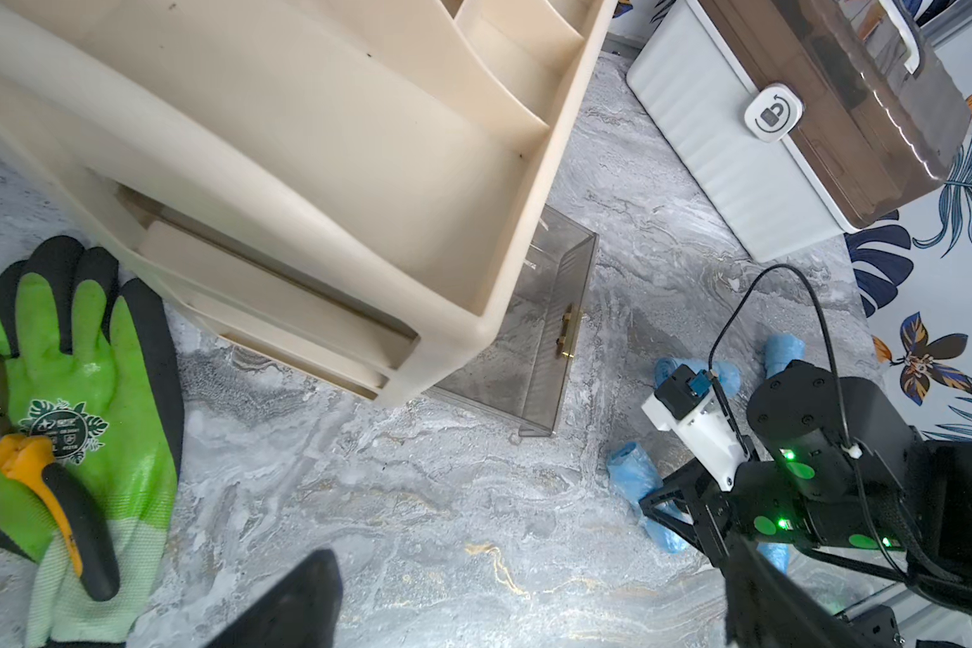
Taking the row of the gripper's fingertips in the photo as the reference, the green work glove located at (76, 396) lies above it.
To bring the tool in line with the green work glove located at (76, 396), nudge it left.
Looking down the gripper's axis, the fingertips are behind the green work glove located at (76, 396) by 16.3 centimeters.
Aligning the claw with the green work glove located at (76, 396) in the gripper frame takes 29.4 centimeters to the left and 6.8 centimeters down.
